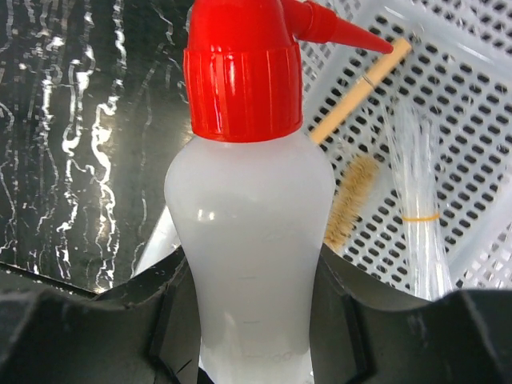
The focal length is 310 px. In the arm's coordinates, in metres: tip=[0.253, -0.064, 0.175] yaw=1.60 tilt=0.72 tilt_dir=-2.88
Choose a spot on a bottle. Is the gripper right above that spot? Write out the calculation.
Bottle: pixel (250, 184)
Spot straight below the gripper: (291, 187)
Gap right in the picture ≈ 0.009 m (measured parallel to the ground, though from here the point appears left of the landing spot)
Gap up in the picture ≈ 0.032 m
Picture right, in the arm's axes = (cos(yaw), sin(yaw)) = (cos(1.60), sin(1.60)) = (-0.029, 1.000)
Picture up, in the arm's axes = (-sin(yaw), cos(yaw)) = (-1.000, -0.029)
Move = gap right × picture right + gap up × picture up = 0.009 × (-0.029, 1.000) + 0.032 × (-1.000, -0.029) = (-0.032, 0.008) m
New position = tip + move = (0.253, -0.064) + (-0.032, 0.008) = (0.221, -0.056) m
Distance to move = √((-0.032)² + 0.008²) = 0.033 m
Lined up (within 0.02 m)? 0.033 ≥ 0.02, so no
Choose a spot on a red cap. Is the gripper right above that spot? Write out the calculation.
Red cap: pixel (242, 52)
Spot straight below the gripper: (291, 187)
Gap right in the picture ≈ 0.010 m (measured parallel to the ground, though from here the point appears left of the landing spot)
Gap up in the picture ≈ 0.068 m
Picture right, in the arm's axes = (cos(yaw), sin(yaw)) = (cos(1.60), sin(1.60)) = (-0.029, 1.000)
Picture up, in the arm's axes = (-sin(yaw), cos(yaw)) = (-1.000, -0.029)
Move = gap right × picture right + gap up × picture up = 0.010 × (-0.029, 1.000) + 0.068 × (-1.000, -0.029) = (-0.068, 0.008) m
New position = tip + move = (0.253, -0.064) + (-0.068, 0.008) = (0.185, -0.056) m
Distance to move = √((-0.068)² + 0.008²) = 0.068 m
Lined up (within 0.02 m)? 0.068 ≥ 0.02, so no
